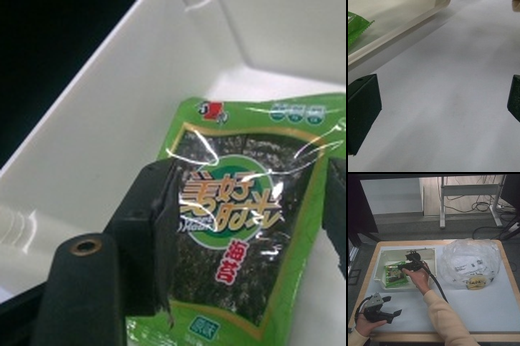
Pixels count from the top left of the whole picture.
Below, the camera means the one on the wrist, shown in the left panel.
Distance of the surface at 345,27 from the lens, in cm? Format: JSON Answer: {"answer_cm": 16.2}
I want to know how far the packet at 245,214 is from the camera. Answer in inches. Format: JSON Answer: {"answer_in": 6.4}
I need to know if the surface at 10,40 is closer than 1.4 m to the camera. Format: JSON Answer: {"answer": true}
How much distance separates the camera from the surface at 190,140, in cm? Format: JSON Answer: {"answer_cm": 20.2}
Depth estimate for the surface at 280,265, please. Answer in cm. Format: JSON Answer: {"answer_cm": 14.2}
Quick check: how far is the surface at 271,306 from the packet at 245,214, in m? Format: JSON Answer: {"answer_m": 0.043}
